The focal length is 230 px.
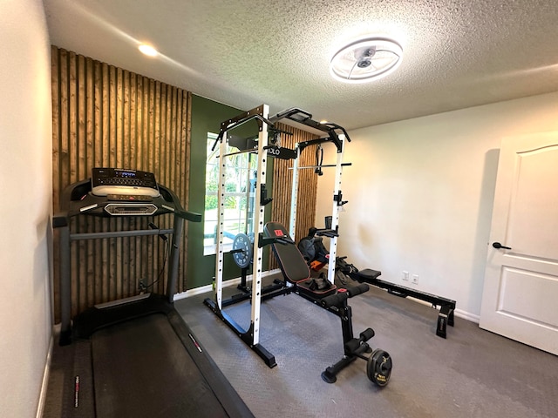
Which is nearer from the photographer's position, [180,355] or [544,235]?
[180,355]

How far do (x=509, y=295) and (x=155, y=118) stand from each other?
4.53 m

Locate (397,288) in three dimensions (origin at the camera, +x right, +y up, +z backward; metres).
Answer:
(1.54, -1.04, -2.94)

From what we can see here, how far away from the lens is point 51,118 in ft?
6.71

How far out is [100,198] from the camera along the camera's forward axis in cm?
194

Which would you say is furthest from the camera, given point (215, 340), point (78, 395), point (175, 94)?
point (175, 94)

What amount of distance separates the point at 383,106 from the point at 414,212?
1.61 meters

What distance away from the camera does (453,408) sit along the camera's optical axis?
1.65 m

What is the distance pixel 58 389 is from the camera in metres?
1.58

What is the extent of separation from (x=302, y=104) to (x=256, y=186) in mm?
1703

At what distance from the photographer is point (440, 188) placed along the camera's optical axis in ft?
10.4

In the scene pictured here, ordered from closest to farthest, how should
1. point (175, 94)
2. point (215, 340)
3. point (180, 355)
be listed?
point (180, 355)
point (215, 340)
point (175, 94)

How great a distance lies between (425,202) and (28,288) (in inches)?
162

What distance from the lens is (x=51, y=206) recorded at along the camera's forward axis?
82.3 inches

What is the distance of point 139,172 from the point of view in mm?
2270

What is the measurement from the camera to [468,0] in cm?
132

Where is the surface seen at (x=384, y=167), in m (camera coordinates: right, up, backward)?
(1.74, 0.68, -3.72)

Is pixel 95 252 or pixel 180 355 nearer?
pixel 180 355

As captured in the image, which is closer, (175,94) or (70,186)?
(70,186)

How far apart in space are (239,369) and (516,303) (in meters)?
3.04

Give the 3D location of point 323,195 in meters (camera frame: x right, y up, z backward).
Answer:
(0.93, 0.28, -4.67)

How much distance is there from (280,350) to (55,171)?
271cm

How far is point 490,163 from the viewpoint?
2.77 meters
